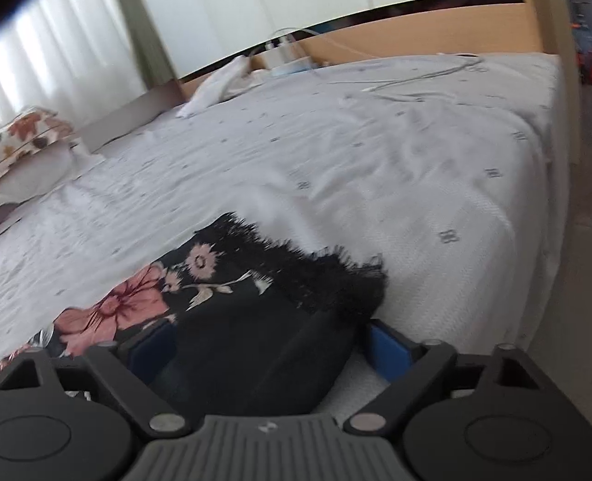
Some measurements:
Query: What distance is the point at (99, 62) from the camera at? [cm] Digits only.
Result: 133.6
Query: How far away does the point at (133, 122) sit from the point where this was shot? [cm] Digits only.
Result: 153.3
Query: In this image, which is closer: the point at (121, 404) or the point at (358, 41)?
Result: point at (121, 404)
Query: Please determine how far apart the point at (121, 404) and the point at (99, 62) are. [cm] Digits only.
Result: 182.4
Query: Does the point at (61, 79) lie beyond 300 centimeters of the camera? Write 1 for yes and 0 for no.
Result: 0
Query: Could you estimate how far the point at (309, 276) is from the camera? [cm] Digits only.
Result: 17.0
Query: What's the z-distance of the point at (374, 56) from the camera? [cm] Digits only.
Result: 77.7
